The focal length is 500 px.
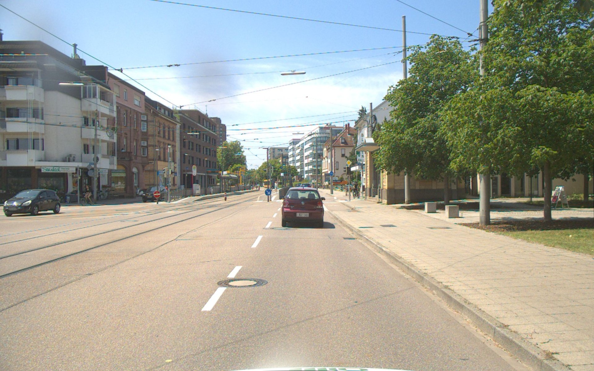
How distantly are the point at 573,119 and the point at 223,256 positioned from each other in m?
13.3

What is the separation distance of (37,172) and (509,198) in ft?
137

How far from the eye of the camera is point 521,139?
636 inches

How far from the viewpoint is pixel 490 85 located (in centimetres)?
1672

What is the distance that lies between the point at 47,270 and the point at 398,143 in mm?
22246

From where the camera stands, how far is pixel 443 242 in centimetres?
1234

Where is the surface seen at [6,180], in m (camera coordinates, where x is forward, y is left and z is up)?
(46.97, 27.82, 0.17)

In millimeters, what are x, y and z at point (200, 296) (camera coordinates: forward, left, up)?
(6929, 1398, -1502)

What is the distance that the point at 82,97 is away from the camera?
52279 mm

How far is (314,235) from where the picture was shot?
1584 centimetres

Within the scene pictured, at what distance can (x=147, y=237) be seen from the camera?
15769 millimetres

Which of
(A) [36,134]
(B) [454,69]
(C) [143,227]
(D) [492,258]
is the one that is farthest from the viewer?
(A) [36,134]

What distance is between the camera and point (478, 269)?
8.52 meters

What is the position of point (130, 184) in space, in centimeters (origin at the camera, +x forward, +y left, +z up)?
(6224, 2140, -28)

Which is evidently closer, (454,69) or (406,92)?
(454,69)

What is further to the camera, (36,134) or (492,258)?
(36,134)

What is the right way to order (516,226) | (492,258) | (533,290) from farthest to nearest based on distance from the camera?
(516,226)
(492,258)
(533,290)

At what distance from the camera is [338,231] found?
17.5 m

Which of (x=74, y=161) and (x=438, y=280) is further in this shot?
(x=74, y=161)

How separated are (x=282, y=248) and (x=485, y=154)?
7640mm

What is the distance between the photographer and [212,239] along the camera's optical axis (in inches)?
582

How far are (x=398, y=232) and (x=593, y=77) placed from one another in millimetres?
9280

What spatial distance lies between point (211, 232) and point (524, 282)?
37.6 ft
